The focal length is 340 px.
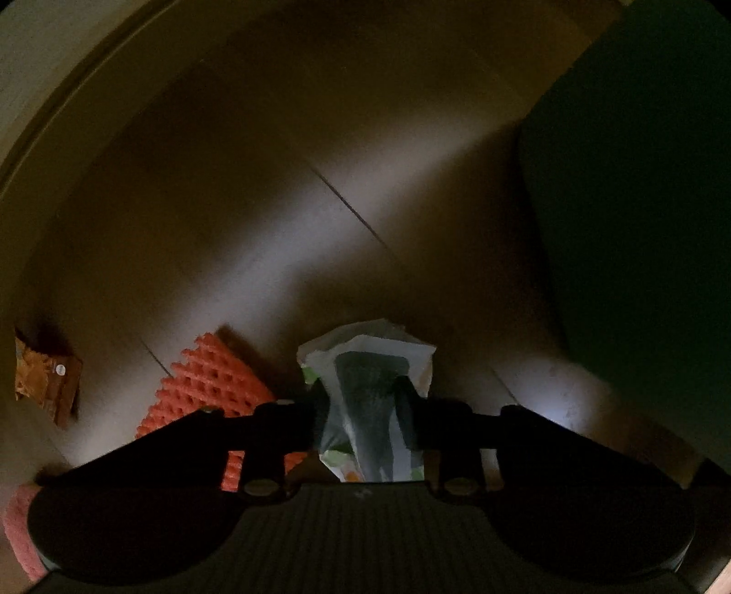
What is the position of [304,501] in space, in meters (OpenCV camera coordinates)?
(-0.011, 0.037, 0.055)

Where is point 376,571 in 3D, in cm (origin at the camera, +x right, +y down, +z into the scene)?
(0.1, 4.0, 3.9)

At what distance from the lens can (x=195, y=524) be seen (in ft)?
0.146

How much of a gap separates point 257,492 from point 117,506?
0.030m

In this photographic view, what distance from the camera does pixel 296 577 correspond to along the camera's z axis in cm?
3.7

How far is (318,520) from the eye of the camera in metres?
0.050

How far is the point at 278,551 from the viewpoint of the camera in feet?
0.137

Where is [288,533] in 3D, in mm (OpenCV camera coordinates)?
(-13, 39, 46)

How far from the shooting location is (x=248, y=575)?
1.40 inches

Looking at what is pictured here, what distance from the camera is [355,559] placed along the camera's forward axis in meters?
0.041

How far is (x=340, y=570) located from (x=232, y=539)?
0.73 inches

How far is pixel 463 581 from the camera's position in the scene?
0.036m

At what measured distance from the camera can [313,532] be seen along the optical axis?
0.154 ft

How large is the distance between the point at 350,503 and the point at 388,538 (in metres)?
0.011

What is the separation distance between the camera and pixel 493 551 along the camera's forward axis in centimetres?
4.1

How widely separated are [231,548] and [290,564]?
0.034 feet
